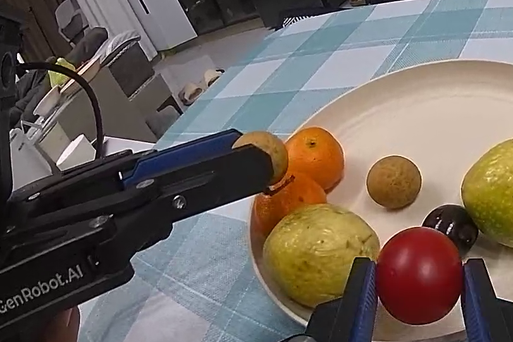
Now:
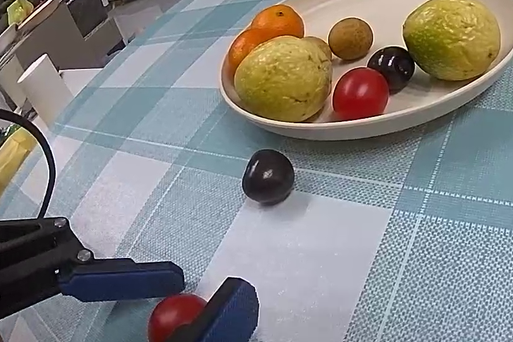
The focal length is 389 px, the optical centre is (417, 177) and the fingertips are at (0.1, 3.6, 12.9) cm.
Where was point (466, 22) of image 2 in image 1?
out of view
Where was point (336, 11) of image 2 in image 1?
[377, 125]
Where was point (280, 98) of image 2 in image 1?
[317, 296]
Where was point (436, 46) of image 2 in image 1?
[505, 223]
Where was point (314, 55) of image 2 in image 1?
[353, 239]
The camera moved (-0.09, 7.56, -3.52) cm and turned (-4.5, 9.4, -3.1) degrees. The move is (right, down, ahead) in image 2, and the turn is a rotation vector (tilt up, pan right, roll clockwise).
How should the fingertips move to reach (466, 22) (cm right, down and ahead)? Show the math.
Match in image 1: out of view, so can't triangulate
Depth by eye ≈ 18.9 cm
Right of the camera ≈ 2.5 cm
Down from the camera ≈ -8.0 cm
Offset = (right, down, depth) − fingertips = (2.5, -8.0, 18.9) − (0.1, 3.6, 12.9) = (2.4, -11.6, 6.0) cm
Between the fingers? no
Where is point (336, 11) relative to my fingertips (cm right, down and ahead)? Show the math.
Match in image 1: (377, 125)
Lens distortion: too large to triangulate
Depth by eye ≈ 30.2 cm
Right of the camera ≈ -6.9 cm
Down from the camera ≈ -14.0 cm
Offset = (right, down, depth) − fingertips = (-6.9, -14.0, 30.2) − (0.1, 3.6, 12.9) = (-7.0, -17.6, 17.3) cm
Between the fingers? no
